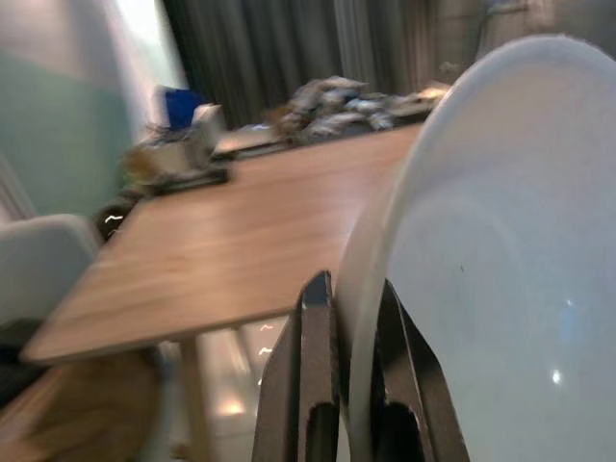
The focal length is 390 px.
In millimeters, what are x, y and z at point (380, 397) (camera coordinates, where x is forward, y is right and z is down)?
(68, 12, 29)

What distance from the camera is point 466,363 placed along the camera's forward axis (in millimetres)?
125

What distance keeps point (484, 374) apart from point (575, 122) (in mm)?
83

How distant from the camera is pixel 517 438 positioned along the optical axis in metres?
0.125

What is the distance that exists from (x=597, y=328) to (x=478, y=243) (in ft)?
0.190

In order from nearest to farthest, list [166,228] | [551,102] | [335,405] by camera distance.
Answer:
[335,405], [551,102], [166,228]

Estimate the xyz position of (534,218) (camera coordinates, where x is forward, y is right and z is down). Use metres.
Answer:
(0.136, 0.078, -0.004)

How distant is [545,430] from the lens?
12.9 centimetres

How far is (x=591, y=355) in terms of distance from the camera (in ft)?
0.449

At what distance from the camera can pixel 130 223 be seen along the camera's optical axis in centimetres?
83.3

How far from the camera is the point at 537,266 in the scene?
0.139m

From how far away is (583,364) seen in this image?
5.39 inches

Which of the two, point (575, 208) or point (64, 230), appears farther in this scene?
point (64, 230)

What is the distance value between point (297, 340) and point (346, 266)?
0.76 inches

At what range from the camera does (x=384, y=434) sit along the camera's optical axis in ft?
0.217

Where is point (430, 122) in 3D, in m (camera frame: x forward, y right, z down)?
(0.069, 0.021, -0.019)

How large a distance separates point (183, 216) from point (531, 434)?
31.20 inches

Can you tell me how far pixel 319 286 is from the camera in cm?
8.6

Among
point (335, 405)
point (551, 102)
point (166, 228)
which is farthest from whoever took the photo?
point (166, 228)

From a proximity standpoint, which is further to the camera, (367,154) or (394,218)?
(367,154)

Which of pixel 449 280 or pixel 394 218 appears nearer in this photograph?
pixel 394 218

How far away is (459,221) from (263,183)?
0.808 m

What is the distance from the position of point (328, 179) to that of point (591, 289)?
2.421 ft
